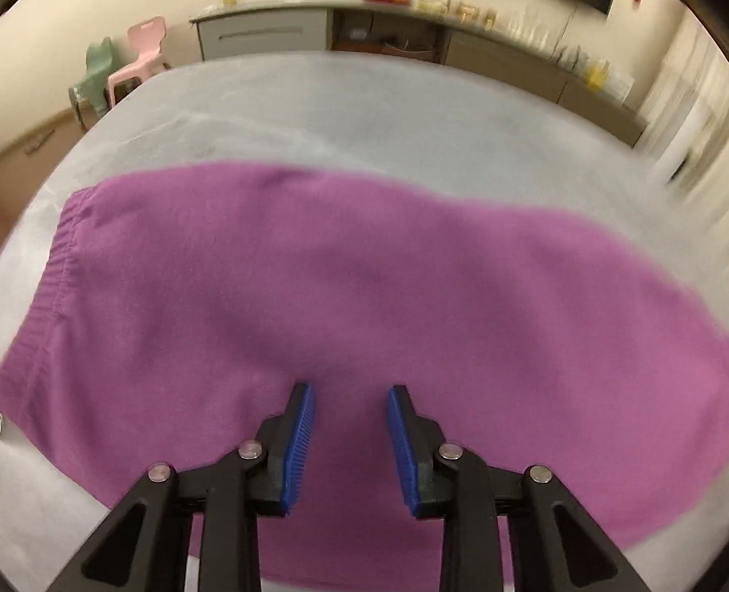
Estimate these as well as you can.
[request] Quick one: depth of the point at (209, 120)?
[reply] Roughly 229 millimeters.
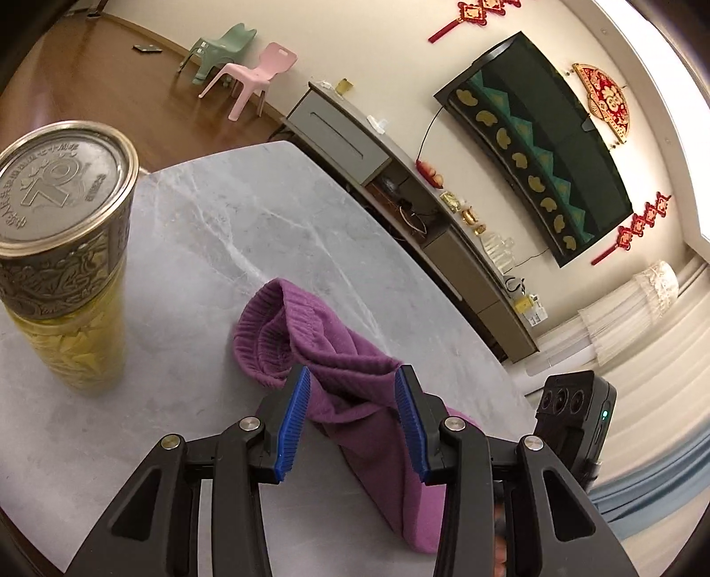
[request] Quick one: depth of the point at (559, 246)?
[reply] Roughly 1319 millimeters.
